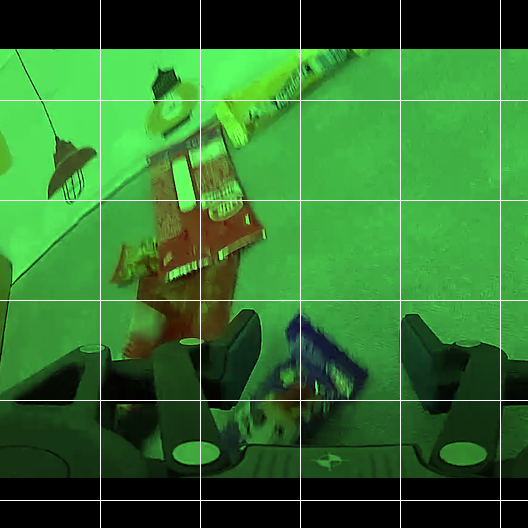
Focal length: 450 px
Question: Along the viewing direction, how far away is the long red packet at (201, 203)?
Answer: 10.8 inches.

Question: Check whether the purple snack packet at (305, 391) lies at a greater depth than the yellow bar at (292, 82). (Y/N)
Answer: N.

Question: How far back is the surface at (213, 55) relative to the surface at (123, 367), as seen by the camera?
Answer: 10.8 inches.

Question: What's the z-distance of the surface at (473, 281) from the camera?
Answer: 6.5 inches.

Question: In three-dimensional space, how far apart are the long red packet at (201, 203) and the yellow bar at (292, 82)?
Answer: 4.1 inches.

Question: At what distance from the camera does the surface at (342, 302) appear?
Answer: 7.8 inches.

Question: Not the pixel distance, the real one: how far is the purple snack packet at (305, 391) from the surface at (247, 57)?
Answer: 11.6 inches.

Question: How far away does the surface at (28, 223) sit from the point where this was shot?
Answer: 17.8 inches.

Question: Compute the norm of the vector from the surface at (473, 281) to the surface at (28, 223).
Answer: 17.7 inches.

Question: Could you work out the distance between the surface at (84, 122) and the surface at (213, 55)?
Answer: 6.0 inches.

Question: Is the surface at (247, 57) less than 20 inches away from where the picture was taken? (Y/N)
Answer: Y.

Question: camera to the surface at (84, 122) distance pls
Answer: 16.6 inches.

